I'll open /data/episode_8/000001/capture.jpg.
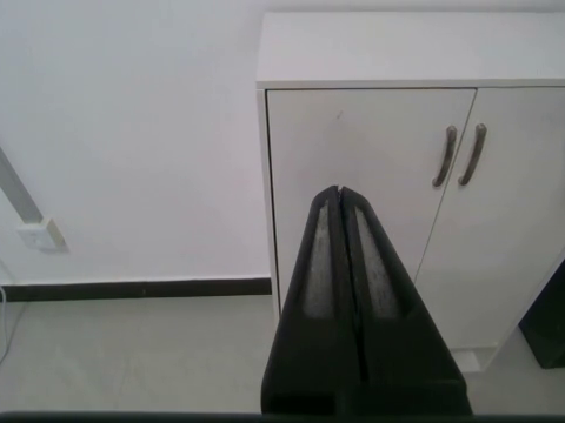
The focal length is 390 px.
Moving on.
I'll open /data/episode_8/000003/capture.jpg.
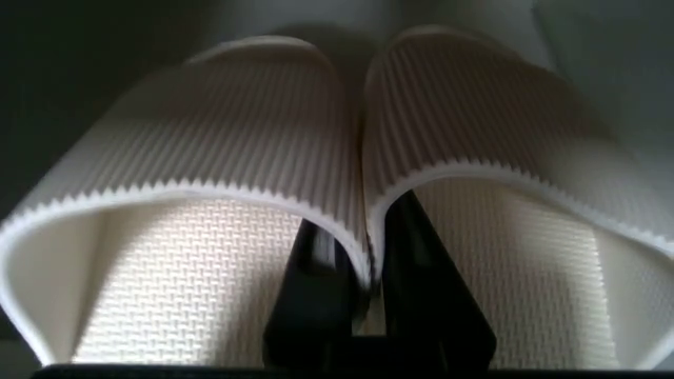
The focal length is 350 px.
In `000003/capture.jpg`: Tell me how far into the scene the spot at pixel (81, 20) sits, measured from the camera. 0.231 m
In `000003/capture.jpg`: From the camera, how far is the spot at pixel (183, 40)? 0.234 m
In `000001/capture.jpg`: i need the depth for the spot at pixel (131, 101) 0.757 m
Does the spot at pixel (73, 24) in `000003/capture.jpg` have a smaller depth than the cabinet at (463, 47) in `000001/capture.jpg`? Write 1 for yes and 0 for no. 1
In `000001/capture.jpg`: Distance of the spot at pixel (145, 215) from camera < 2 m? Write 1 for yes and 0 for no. 1
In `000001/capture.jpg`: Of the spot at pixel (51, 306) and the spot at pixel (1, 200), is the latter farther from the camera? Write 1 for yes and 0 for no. 0
